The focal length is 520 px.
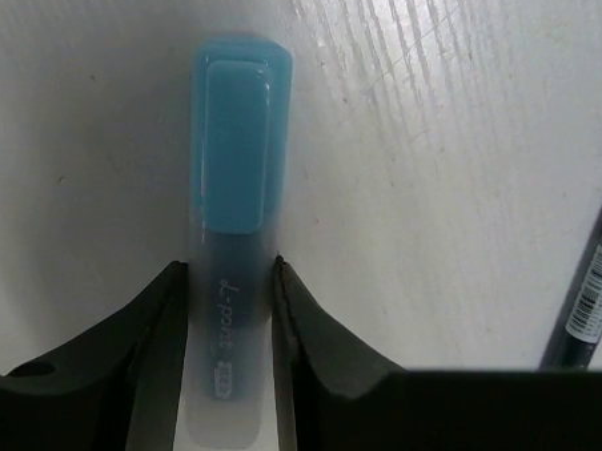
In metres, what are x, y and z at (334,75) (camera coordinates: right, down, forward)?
(0.008, -0.038, 0.133)

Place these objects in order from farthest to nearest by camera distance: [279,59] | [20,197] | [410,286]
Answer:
[410,286], [20,197], [279,59]

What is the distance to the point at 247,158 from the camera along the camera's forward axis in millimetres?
119

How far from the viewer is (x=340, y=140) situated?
0.141 m

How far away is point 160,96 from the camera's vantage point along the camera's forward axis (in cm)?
13.2

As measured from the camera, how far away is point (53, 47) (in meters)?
0.124

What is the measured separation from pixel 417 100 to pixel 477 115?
0.66 inches

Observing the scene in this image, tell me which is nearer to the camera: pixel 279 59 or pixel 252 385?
pixel 279 59

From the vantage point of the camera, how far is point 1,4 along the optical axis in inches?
4.69

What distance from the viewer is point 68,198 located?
0.465 feet

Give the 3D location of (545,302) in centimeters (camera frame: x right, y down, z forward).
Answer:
(7.5, 2.4, 16.9)

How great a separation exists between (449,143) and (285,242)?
0.173 feet

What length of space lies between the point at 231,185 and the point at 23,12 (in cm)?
6.7

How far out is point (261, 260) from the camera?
0.133m

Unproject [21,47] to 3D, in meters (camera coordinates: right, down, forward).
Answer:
(-0.070, -0.045, 0.124)

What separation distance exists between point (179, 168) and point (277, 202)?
3.2 centimetres

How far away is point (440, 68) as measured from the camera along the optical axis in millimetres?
135

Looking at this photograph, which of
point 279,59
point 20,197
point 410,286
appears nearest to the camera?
point 279,59

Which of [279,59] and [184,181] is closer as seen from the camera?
[279,59]

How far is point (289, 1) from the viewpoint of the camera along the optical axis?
125mm

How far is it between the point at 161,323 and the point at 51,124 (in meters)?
0.069

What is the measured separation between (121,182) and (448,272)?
9.9 cm
